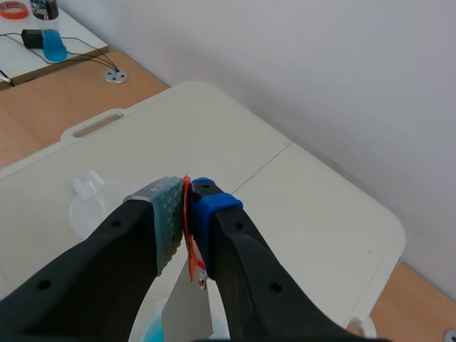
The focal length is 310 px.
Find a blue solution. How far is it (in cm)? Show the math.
Location: (55, 52)
Opposite edges: (43, 46), (63, 45)
Apparent size = √((63 − 43)² + (46 − 45)²) = 20 px
Actual size ≈ 5.8 cm
Depth = focal length × actual size ÷ apparent size = 310 × 5.8 ÷ 20 = 89.9 cm
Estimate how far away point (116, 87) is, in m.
0.96
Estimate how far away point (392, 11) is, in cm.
51.0
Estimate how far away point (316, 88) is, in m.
0.68
